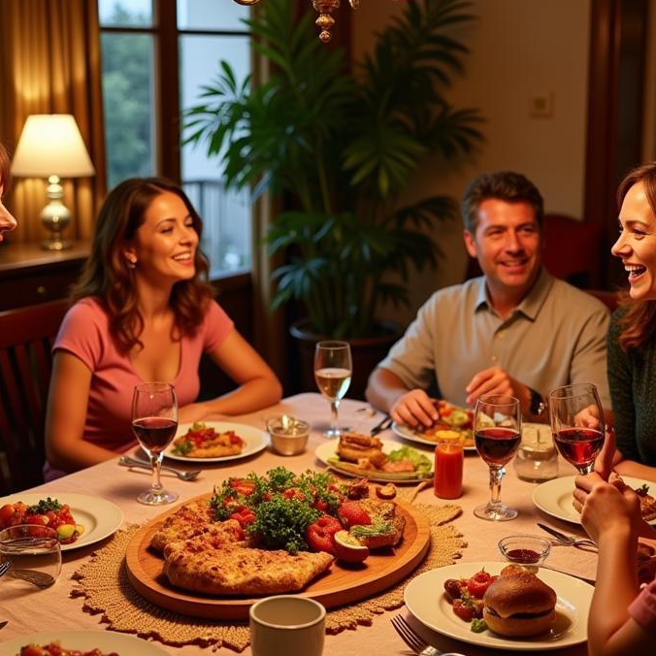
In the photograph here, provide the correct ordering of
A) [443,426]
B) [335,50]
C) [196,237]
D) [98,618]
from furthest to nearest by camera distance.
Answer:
1. [335,50]
2. [196,237]
3. [443,426]
4. [98,618]

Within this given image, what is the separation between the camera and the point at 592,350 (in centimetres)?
287

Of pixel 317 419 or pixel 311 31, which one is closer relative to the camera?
pixel 317 419

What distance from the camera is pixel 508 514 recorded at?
197cm

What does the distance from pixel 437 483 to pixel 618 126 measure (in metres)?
3.28

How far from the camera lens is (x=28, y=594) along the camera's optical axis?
1.63 m

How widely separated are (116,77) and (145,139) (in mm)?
302

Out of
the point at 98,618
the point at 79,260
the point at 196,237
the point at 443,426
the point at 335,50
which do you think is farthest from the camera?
the point at 335,50

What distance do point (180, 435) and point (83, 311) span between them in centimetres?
46

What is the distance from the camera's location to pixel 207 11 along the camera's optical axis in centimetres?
538

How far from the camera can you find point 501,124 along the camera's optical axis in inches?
205

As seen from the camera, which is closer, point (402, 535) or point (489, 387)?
point (402, 535)

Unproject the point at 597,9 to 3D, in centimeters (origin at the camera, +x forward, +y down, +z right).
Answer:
(489, -132, 112)

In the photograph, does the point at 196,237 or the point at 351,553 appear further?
the point at 196,237

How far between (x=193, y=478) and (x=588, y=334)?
3.95 ft

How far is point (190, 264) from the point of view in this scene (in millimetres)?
2815

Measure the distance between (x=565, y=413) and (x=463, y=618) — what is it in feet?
1.45

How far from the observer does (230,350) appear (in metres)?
2.92

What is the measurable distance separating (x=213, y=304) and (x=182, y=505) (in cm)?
111

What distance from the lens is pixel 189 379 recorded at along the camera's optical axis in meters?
2.85

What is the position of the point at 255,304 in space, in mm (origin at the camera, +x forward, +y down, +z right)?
(5615, -115, -350)

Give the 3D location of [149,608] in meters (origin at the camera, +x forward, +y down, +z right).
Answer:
(1.59, 0.39, -0.25)

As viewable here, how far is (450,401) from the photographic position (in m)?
3.04
